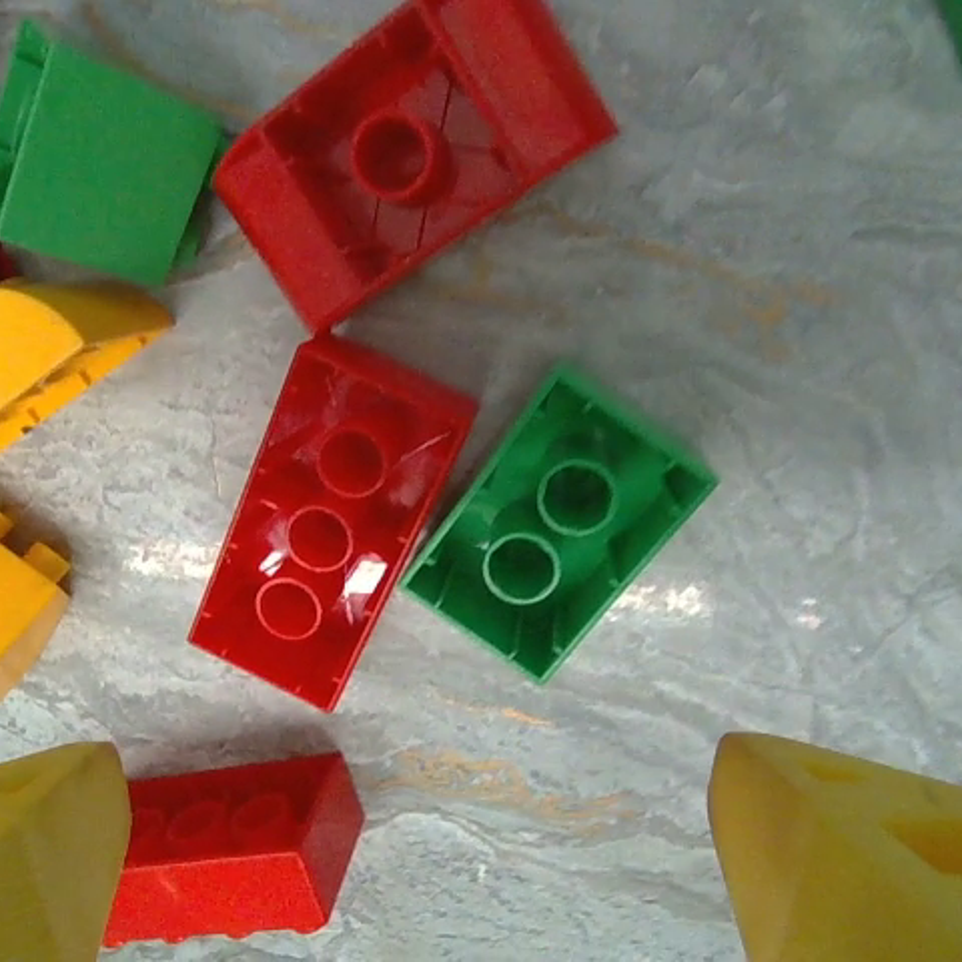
Q1. How far ahead of your fingertips is the green brick at (580, 496), counting only the way the gripper faces?
A) 5.3 centimeters B) 2.6 centimeters
A1. A) 5.3 centimeters

Q2. Check whether the end effector's approach axis comes within 1.6 centimeters of the green brick at (580, 496).
A) Yes B) No
A2. B) No

